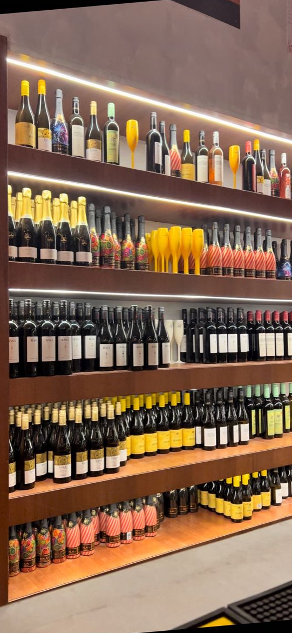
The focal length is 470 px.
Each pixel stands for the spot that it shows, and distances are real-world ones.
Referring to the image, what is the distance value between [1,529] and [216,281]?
127cm

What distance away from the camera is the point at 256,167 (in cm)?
240

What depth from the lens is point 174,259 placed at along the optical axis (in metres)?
2.08

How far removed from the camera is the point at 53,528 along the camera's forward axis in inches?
69.7

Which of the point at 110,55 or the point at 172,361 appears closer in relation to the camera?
the point at 110,55

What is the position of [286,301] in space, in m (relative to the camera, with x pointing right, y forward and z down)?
(0.78, 2.60, -0.08)

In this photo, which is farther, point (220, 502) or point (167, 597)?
point (220, 502)

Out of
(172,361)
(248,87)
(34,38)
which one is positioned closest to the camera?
(34,38)

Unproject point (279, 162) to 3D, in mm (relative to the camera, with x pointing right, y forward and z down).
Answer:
(715, 2504, -825)

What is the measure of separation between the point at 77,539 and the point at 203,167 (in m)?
1.68

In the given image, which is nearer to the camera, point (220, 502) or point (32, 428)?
point (32, 428)

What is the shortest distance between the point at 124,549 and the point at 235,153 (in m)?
1.84

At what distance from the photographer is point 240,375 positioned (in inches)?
84.7

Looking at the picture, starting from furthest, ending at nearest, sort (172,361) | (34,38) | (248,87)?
(172,361)
(248,87)
(34,38)

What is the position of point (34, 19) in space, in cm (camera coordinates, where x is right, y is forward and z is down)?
(-36, 153, -97)

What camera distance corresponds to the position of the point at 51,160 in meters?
1.64

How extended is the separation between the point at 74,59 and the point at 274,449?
6.06ft

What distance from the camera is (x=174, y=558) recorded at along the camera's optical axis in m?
1.91

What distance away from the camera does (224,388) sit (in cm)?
240

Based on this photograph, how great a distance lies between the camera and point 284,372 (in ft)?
7.54

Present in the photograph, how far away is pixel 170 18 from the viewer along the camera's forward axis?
1759 mm

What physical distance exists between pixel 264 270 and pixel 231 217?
0.34 meters

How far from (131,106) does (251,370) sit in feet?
4.19
